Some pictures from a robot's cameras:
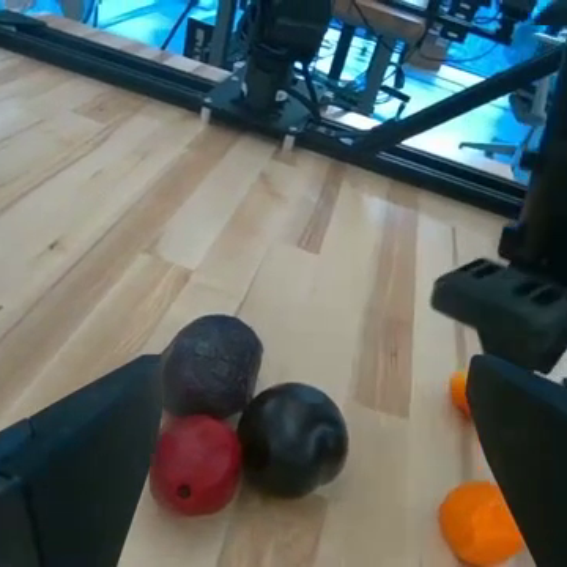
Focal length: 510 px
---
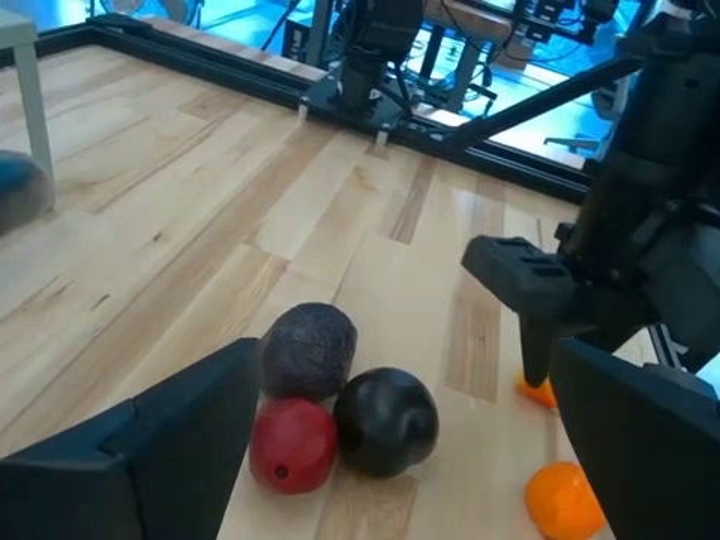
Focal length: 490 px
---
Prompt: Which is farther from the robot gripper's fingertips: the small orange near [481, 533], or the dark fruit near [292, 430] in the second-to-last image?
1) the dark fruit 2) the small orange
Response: 2

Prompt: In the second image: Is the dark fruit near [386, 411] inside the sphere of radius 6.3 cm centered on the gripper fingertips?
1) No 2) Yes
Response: 1

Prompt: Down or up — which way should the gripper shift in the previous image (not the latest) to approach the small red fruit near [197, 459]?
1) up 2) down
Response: 2

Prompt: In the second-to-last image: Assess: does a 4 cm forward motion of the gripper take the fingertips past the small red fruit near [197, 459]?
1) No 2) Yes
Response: 1

